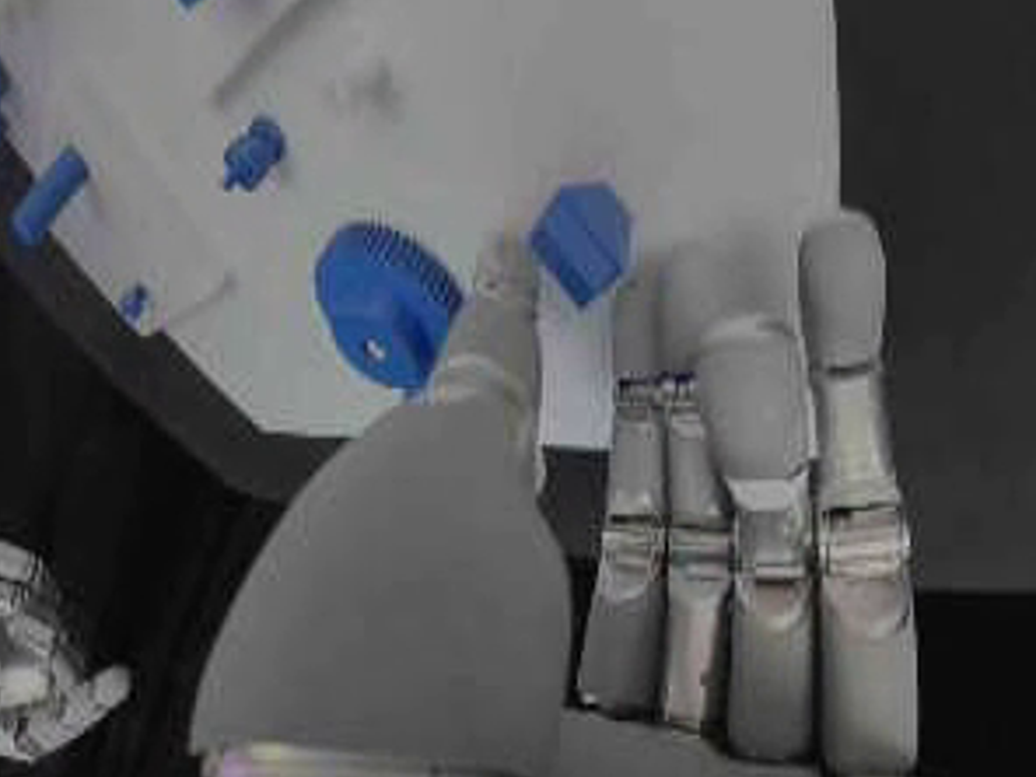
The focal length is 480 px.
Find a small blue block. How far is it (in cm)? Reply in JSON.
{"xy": [582, 236], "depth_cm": 11.6}
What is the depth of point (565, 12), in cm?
8.8
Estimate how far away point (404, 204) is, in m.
0.138
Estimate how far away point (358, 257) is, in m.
0.143
